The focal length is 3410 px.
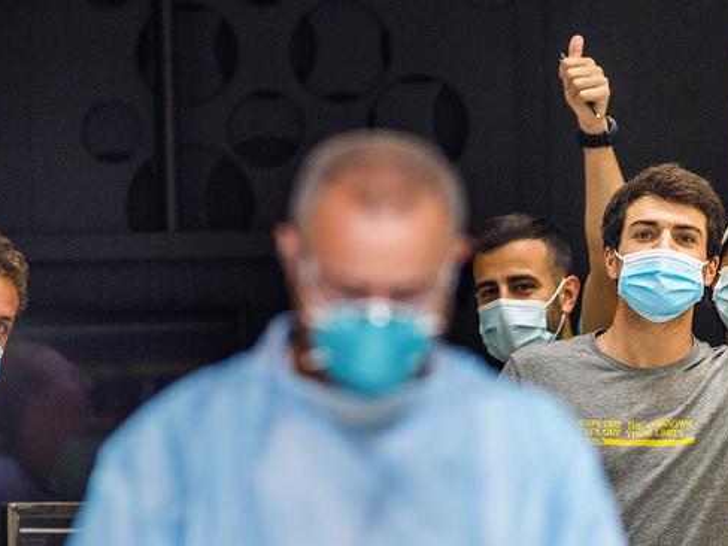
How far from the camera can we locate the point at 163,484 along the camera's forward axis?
3.65 meters

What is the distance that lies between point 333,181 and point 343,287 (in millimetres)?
119

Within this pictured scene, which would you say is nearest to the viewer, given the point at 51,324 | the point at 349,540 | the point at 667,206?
the point at 349,540

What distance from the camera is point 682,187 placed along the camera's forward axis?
727cm

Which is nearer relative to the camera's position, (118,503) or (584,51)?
(118,503)

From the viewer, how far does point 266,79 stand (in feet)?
32.6

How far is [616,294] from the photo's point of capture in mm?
8069

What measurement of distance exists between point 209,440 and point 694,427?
3352mm

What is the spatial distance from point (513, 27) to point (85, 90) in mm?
1260

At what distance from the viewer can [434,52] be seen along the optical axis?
982cm

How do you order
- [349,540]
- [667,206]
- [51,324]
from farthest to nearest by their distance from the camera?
[51,324]
[667,206]
[349,540]

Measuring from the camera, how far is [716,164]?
376 inches

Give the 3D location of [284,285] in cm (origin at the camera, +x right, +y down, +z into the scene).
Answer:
(-23, 4, 987)

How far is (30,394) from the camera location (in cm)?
964

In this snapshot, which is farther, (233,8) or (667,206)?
(233,8)

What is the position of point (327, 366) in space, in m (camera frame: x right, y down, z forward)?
(-0.04, 0.10, 3.61)

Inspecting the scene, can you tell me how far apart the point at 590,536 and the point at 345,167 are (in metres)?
0.47

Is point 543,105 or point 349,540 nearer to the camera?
point 349,540

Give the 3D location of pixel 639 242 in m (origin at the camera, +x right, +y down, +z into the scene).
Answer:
(0.58, -0.06, 7.13)

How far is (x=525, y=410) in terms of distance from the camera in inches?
147

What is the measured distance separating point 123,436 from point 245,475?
26 centimetres

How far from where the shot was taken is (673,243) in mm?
7084

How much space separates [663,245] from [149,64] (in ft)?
10.4
